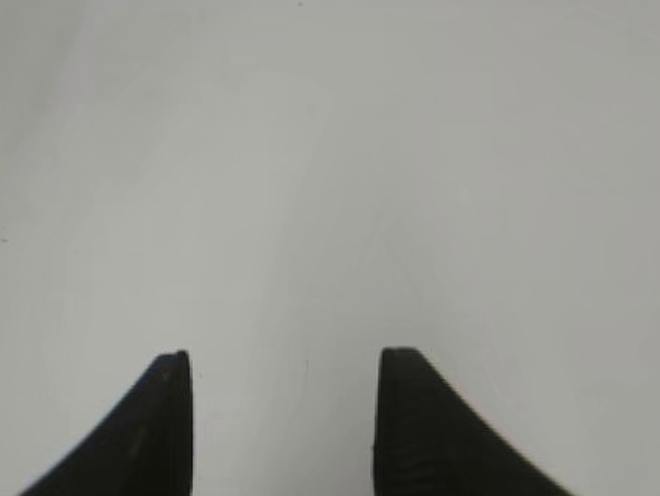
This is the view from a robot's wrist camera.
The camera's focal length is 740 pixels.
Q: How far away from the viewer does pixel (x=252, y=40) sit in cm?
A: 49.2 centimetres
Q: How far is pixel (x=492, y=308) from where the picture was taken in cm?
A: 39.0 centimetres
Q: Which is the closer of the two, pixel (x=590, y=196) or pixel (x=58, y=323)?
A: Pixel (x=58, y=323)
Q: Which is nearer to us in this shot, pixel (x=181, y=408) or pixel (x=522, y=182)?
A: Pixel (x=181, y=408)
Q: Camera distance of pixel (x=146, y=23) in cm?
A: 49.3 centimetres
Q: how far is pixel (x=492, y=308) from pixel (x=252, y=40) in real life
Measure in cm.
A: 23.9 centimetres
